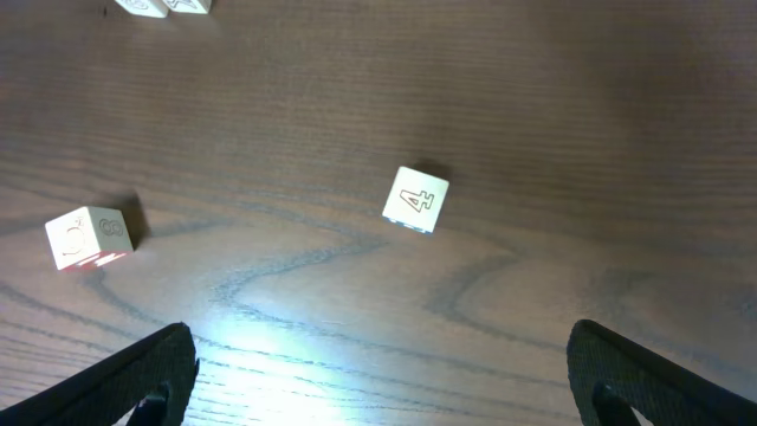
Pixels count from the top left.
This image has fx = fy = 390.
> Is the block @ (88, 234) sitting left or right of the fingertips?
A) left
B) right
A
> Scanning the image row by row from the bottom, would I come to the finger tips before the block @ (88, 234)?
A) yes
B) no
A
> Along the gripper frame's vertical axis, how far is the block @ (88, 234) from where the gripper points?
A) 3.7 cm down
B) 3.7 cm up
A
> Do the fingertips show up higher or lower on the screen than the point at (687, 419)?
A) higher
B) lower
A
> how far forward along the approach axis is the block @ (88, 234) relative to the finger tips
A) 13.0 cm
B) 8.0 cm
A
